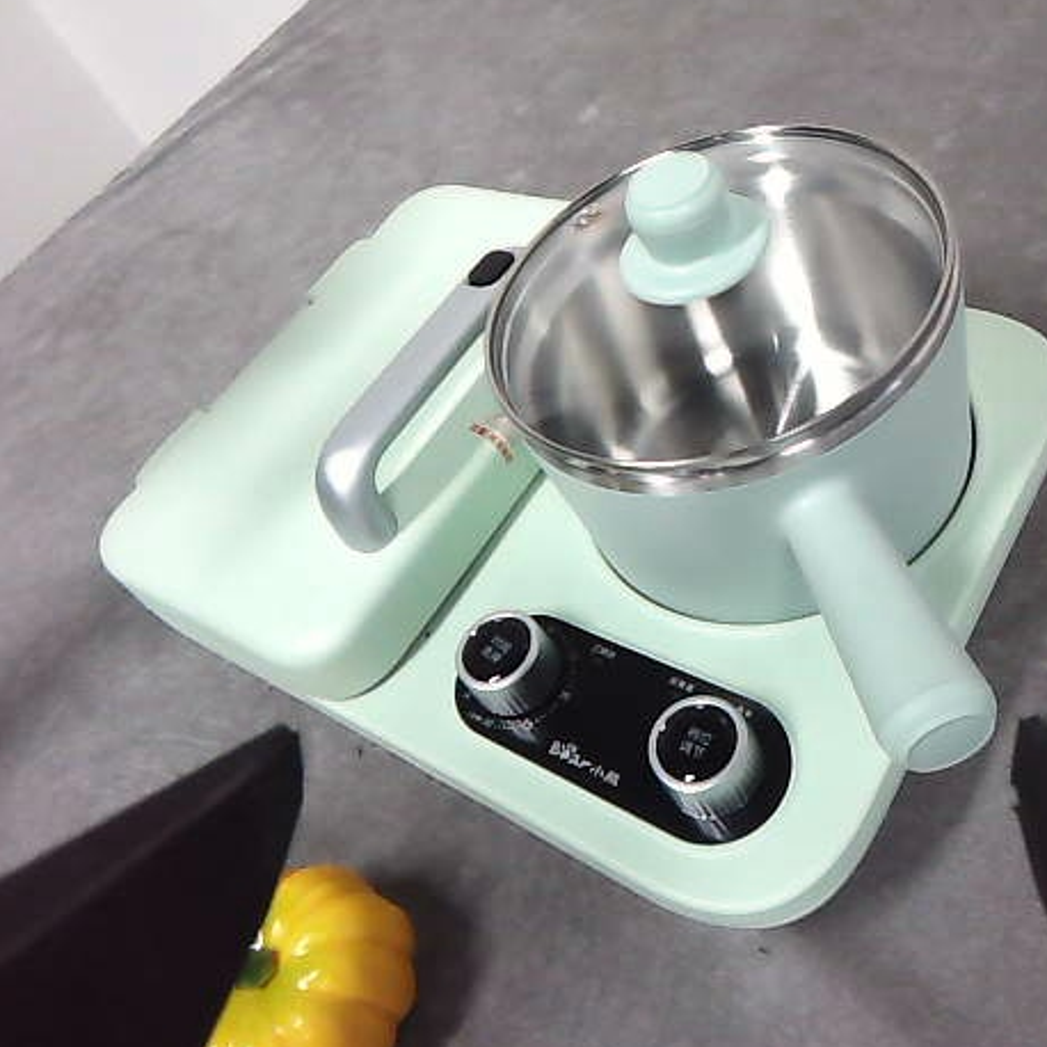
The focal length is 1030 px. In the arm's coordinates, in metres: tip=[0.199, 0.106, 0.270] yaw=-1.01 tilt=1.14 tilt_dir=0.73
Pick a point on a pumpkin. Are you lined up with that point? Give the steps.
Pumpkin: at (325, 986)
Spot straight below the gripper: below the picture
Error right in the picture ≈ -0.182 m
Error up in the picture ≈ 0.049 m
Picture right, in the arm's axes = (cos(yaw), sin(yaw)) = (cos(-1.01), sin(-1.01)) = (0.532, -0.847)
Picture up, in the arm's axes = (-sin(yaw), cos(yaw)) = (0.847, 0.532)
Move = error right × picture right + error up × picture up = -0.182 × (0.532, -0.847) + 0.049 × (0.847, 0.532) = (-0.055, 0.180) m
Goal = tip + move = (0.199, 0.106) + (-0.055, 0.180) = (0.144, 0.286) m
Distance to move = √((-0.055)² + 0.180²) = 0.188 m
Lined up (within 0.02 m)? 0.188 ≥ 0.02, so no
